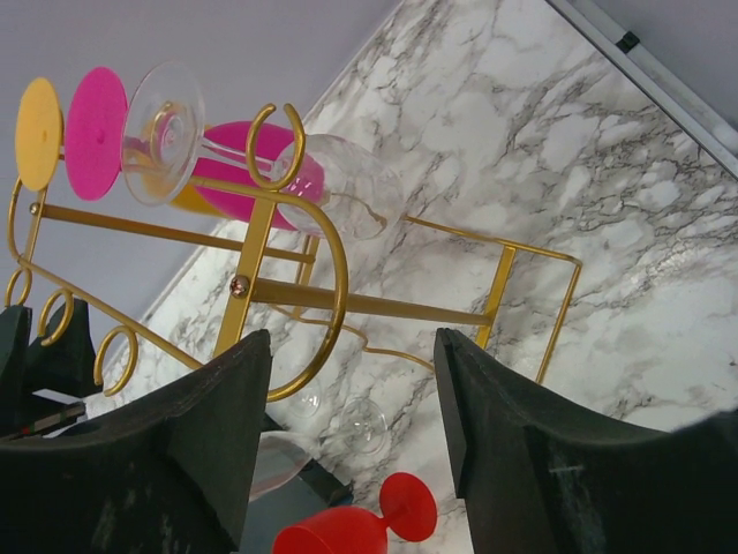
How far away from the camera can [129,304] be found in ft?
2.672

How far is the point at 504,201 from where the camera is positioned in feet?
1.507

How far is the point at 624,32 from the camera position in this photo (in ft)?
1.328

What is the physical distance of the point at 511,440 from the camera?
0.226ft

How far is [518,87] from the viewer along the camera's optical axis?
0.456 meters

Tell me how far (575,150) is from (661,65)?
0.310ft

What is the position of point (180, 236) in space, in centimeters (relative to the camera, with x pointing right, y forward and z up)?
(-16.9, 39.7, 3.9)

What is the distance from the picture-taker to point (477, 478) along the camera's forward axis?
93 mm

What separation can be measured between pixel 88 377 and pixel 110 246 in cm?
39.2

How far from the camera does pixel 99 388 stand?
1.177 ft

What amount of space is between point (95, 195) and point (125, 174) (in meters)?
0.035

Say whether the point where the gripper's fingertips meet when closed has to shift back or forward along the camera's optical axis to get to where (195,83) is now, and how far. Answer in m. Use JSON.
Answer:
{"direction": "forward", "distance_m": 0.048}

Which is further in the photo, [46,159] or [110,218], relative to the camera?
[110,218]

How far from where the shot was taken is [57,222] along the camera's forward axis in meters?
0.588

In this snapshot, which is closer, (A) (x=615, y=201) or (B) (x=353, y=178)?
(B) (x=353, y=178)

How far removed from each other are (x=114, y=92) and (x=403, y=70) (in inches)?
14.75

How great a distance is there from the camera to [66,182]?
0.540 m

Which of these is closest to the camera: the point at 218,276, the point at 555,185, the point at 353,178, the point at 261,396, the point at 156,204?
the point at 261,396

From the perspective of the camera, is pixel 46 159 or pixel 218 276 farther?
pixel 218 276

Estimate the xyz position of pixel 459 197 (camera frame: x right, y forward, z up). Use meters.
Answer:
(0.094, 0.488, 0.089)

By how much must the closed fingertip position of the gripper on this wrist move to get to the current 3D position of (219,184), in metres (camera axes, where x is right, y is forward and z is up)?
(-0.059, 0.042, 0.060)

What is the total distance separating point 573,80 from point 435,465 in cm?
41.6

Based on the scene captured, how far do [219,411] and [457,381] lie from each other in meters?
0.056

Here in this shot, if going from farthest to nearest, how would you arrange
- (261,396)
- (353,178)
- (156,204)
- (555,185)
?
(555,185)
(353,178)
(156,204)
(261,396)

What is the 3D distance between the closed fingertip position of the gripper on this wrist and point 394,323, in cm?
38.3

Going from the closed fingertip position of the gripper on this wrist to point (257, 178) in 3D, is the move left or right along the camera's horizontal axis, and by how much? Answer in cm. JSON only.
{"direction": "left", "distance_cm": 3.9}

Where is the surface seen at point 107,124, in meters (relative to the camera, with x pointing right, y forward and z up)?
(-0.147, 0.249, 0.087)
